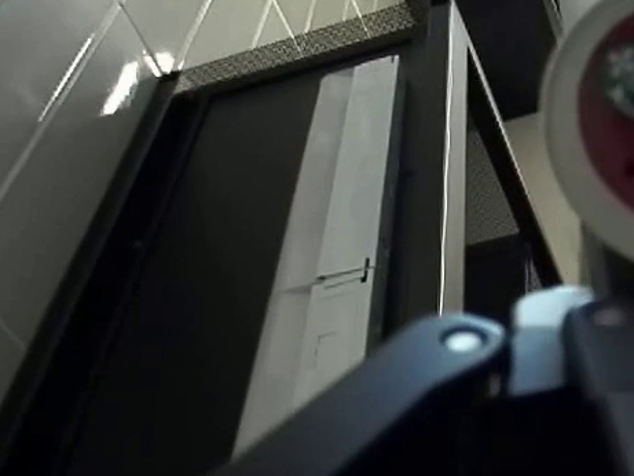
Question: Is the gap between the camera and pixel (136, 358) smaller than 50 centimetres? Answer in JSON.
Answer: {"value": false}

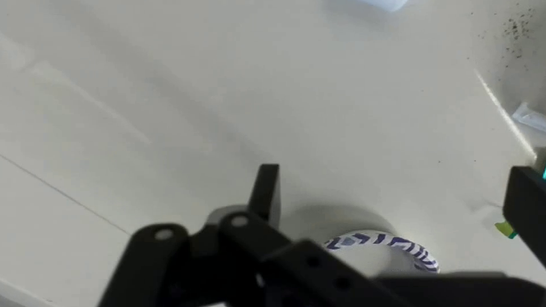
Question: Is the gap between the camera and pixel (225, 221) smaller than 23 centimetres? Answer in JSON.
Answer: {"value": true}

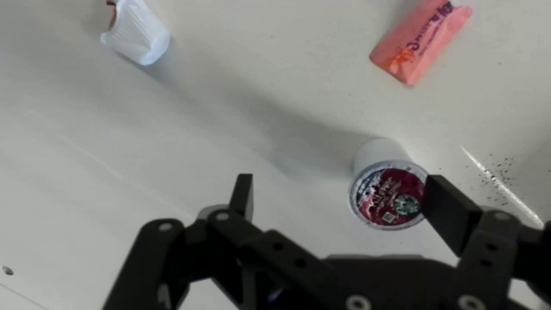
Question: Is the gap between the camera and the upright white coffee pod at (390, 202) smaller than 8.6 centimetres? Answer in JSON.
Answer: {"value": false}

